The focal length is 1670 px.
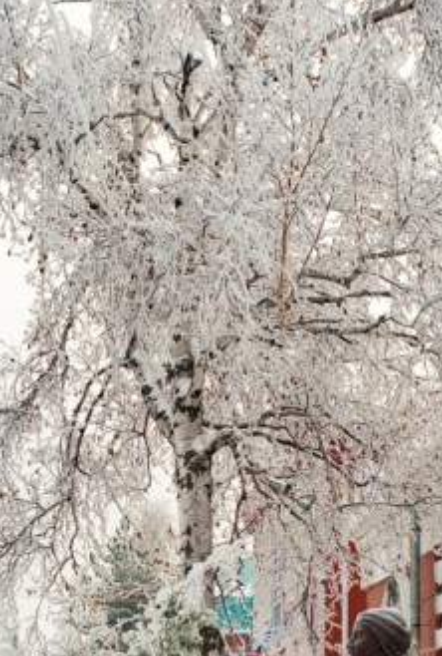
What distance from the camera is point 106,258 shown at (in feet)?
36.1

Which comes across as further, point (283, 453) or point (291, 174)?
point (283, 453)

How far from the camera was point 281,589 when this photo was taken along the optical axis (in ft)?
44.0

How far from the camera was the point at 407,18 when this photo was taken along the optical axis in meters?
13.1

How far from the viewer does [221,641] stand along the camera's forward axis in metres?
9.82

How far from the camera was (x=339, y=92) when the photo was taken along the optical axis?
10627mm

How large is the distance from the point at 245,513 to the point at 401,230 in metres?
3.18

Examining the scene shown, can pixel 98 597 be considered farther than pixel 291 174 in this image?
No

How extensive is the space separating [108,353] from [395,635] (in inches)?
159

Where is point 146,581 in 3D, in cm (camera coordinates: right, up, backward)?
(-49, -166, -1087)

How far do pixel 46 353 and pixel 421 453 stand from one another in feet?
9.46

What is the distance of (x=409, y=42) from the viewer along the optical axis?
13.4 m

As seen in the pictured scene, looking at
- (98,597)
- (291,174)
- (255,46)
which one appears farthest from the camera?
(255,46)

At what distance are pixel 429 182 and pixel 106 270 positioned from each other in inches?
88.7

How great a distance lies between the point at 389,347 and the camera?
12.2 meters

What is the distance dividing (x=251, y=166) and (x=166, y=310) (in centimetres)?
132

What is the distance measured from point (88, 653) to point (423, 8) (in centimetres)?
782

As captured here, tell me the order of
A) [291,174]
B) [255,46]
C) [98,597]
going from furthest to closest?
[255,46] → [291,174] → [98,597]

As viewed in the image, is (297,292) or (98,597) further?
(297,292)

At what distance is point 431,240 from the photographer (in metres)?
11.3

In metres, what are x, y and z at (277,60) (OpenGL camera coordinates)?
(0.36, 1.70, -10.90)

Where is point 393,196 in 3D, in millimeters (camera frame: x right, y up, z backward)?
(1168, 886, -11489)

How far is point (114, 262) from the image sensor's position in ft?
36.0
